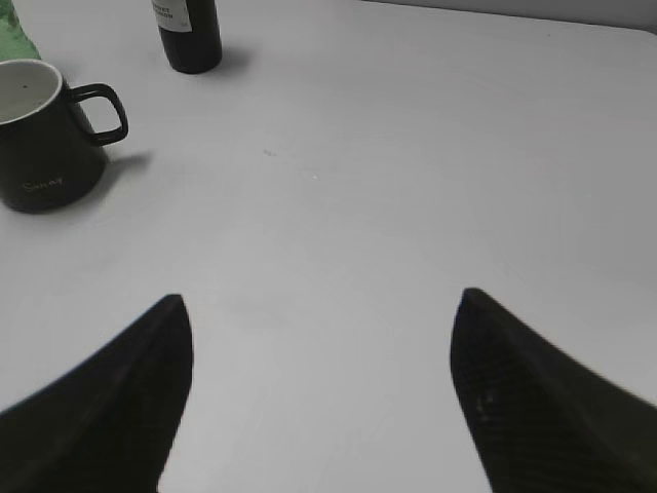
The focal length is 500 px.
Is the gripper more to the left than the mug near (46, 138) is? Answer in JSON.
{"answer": false}
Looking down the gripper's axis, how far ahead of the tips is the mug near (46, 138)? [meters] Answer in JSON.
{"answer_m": 0.262}
